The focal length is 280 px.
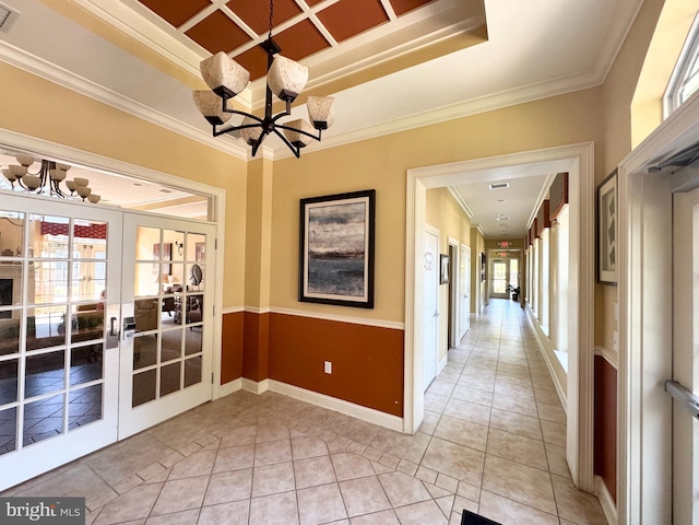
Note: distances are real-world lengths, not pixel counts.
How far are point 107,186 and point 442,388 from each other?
6917 millimetres

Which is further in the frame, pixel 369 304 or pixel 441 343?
pixel 441 343

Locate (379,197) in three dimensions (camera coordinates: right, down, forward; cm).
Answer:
(30, -65, 283)

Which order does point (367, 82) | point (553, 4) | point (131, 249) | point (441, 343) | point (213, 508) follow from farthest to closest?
point (441, 343), point (131, 249), point (367, 82), point (213, 508), point (553, 4)

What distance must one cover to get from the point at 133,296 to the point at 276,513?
7.05 feet

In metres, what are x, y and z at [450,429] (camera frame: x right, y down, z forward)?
(0.98, 1.62, 2.75)

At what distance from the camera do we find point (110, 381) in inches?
95.6

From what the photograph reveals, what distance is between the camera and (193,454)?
2.32 meters

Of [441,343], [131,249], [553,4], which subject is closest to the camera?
[553,4]

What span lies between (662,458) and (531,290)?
26.4 ft

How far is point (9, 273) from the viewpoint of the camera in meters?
1.97

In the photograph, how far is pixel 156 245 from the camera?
2.82 meters

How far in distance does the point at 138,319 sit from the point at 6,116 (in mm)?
1715

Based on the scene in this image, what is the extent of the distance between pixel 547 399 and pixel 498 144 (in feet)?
10.1

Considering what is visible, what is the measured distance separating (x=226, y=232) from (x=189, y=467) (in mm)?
2271

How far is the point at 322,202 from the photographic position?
311 cm

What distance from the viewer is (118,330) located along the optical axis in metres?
2.49

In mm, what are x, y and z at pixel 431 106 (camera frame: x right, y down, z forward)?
(724, -1366, 2482)

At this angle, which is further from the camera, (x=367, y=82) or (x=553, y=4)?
(x=367, y=82)

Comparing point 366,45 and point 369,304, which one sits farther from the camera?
point 369,304

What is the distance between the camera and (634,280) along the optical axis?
4.89 feet

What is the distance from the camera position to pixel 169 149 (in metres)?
2.78

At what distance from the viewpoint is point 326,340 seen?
3113mm
